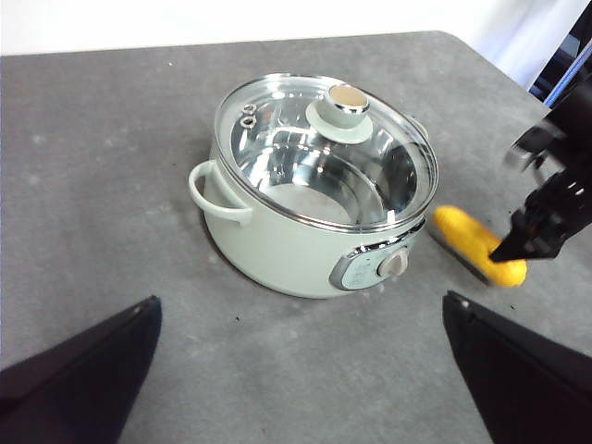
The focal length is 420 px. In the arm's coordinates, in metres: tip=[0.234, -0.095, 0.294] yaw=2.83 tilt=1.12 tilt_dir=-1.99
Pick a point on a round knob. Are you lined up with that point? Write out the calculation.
Round knob: at (393, 265)
Where the gripper would land if it went straight down: below the image
Gap right in the image ≈ 0.136 m
Gap up in the image ≈ 0.184 m
Image right, in the arm's axes = (cos(yaw), sin(yaw)) = (cos(2.83), sin(2.83)) = (-0.952, 0.307)
Image up, in the arm's axes = (-sin(yaw), cos(yaw)) = (-0.307, -0.952)
Move = gap right × image right + gap up × image up = 0.136 × (-0.952, 0.307) + 0.184 × (-0.307, -0.952) = (-0.186, -0.133) m
Goal = tip + move = (0.234, -0.095) + (-0.186, -0.133) = (0.048, -0.228) m
Length of the move = √((-0.186)² + (-0.133)²) = 0.229 m
Lined up (within 0.02 m)? 0.229 ≥ 0.02, so no
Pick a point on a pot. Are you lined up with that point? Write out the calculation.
Pot: at (321, 176)
Where the gripper would land if it went straight down: below the image
Gap right in the image ≈ 0.077 m
Gap up in the image ≈ 0.354 m
Image right, in the arm's axes = (cos(yaw), sin(yaw)) = (cos(2.83), sin(2.83)) = (-0.952, 0.307)
Image up, in the arm's axes = (-sin(yaw), cos(yaw)) = (-0.307, -0.952)
Move = gap right × image right + gap up × image up = 0.077 × (-0.952, 0.307) + 0.354 × (-0.307, -0.952) = (-0.182, -0.313) m
Goal = tip + move = (0.234, -0.095) + (-0.182, -0.313) = (0.052, -0.408) m
Length of the move = √((-0.182)² + (-0.313)²) = 0.362 m
Lined up (within 0.02 m)? 0.362 ≥ 0.02, so no
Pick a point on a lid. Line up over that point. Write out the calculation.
Lid: at (302, 175)
Where the gripper would land if it went straight down: below the image
Gap right in the image ≈ 0.054 m
Gap up in the image ≈ 0.356 m
Image right, in the arm's axes = (cos(yaw), sin(yaw)) = (cos(2.83), sin(2.83)) = (-0.952, 0.307)
Image up, in the arm's axes = (-sin(yaw), cos(yaw)) = (-0.307, -0.952)
Move = gap right × image right + gap up × image up = 0.054 × (-0.952, 0.307) + 0.356 × (-0.307, -0.952) = (-0.161, -0.322) m
Goal = tip + move = (0.234, -0.095) + (-0.161, -0.322) = (0.073, -0.417) m
Length of the move = √((-0.161)² + (-0.322)²) = 0.360 m
Already lined up (within 0.02 m)? 0.360 ≥ 0.02, so no
